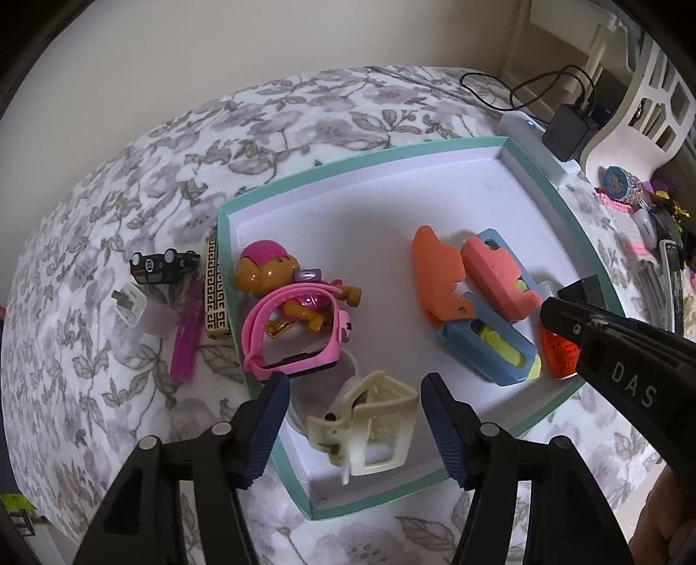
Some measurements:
between the point at column 544, row 294 and the point at column 262, row 137 which is further from camera
=> the point at column 262, row 137
Distance from camera to the teal-rimmed tray near column 561, row 208 minus distance to the cream hair clip near column 370, row 430: what is it? Give it in millimetres.
=> roughly 67 mm
Please report the distance between the lens and the point at column 462, row 417. Give it in millimetres.
=> roughly 81 mm
Where along the depth axis is the point at column 481, row 392, counting from the camera? Give it in millimetres.
=> roughly 162 mm
The point at column 418, row 242: less than 400 mm from camera? True or false?
=> true
Where along the depth axis is the point at column 481, row 454, counting from the camera? Give it in millimetres.
=> roughly 66 mm
I want to know how far the point at column 475, row 305 is from the camera. Give it in millimetres.
=> roughly 162 mm
From the teal-rimmed tray near column 561, row 208, how far is the point at column 418, row 242? Give it in millimetres.
=> roughly 162 mm
